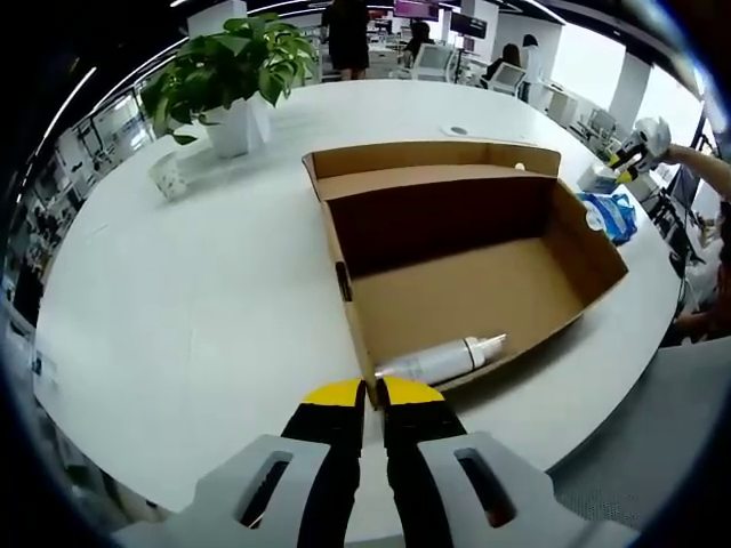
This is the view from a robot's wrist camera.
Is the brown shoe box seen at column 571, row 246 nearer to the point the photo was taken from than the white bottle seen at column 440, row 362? No.
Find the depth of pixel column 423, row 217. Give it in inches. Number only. 9.0
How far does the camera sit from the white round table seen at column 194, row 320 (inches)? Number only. 8.7
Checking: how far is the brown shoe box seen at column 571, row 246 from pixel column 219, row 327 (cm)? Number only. 43.1
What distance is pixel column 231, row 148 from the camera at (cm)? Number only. 39.5
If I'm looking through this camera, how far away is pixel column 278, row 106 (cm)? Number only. 59.6
